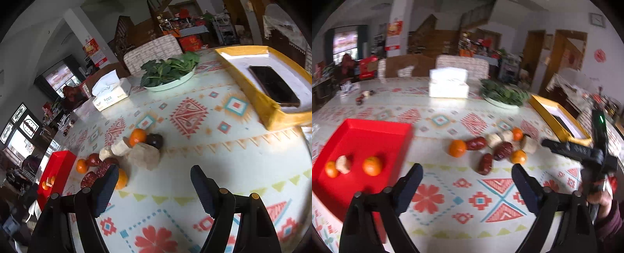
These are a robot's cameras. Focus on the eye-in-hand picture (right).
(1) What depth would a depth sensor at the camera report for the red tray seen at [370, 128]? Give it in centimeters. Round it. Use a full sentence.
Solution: The red tray seen at [370, 128] lies at roughly 23 centimeters from the camera.
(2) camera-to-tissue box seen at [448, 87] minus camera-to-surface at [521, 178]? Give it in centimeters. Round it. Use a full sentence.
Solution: Measured from the camera, the tissue box seen at [448, 87] sits behind the surface at [521, 178] by 31 centimeters.
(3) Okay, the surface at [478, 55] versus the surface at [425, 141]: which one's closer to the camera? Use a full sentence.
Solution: The surface at [478, 55] and the surface at [425, 141] differ in depth, and the closer of them is the surface at [425, 141].
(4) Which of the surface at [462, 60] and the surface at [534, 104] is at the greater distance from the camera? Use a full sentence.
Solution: Seen from the camera, of the surface at [462, 60] and the surface at [534, 104] the further one is the surface at [462, 60].
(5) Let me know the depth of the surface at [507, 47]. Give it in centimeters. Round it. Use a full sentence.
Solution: Along the camera's viewing axis, the surface at [507, 47] is 367 centimeters out.
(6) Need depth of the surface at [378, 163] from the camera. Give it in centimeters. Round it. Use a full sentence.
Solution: The distance from the camera to the surface at [378, 163] is 16 centimeters.
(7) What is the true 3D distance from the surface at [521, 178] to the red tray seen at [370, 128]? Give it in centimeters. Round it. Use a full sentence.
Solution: The actual distance between the surface at [521, 178] and the red tray seen at [370, 128] is close to 32 centimeters.
